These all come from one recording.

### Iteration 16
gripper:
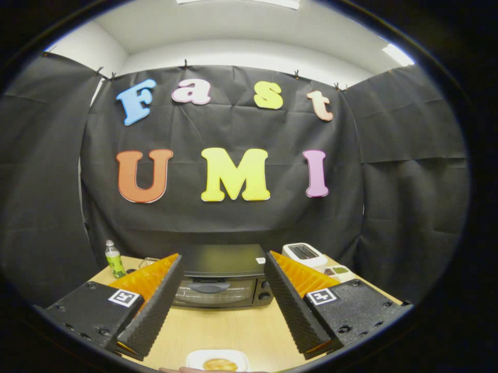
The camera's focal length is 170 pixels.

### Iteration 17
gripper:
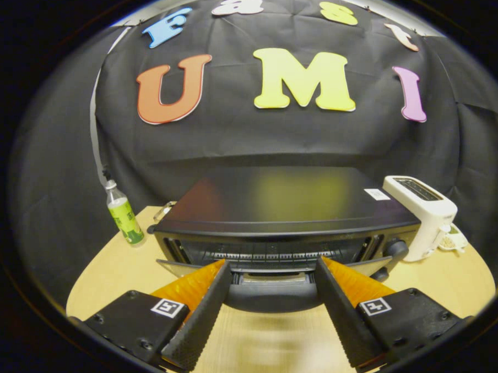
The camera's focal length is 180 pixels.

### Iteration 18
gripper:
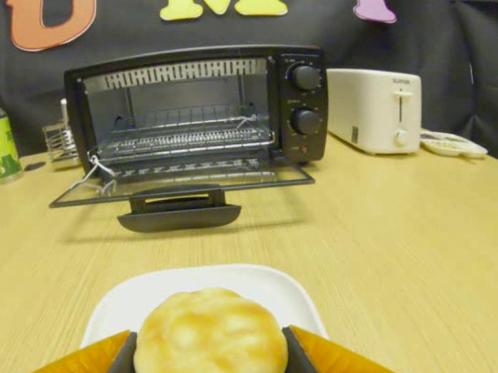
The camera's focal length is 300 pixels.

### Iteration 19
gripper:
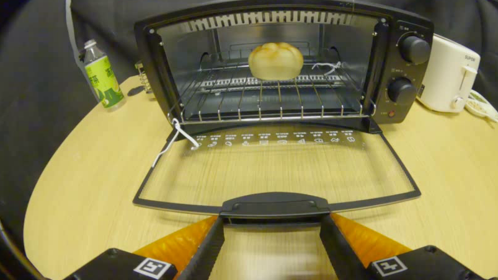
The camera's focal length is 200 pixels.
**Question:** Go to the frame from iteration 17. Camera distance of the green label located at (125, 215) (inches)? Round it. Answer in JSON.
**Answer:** {"value_in": 14}

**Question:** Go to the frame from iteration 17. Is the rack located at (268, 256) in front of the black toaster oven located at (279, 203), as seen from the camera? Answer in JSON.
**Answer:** {"value": false}

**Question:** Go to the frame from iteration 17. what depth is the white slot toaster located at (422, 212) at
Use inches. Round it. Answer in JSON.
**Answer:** {"value_in": 8}

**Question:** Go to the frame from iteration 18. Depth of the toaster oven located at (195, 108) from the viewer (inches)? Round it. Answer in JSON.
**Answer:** {"value_in": 23}

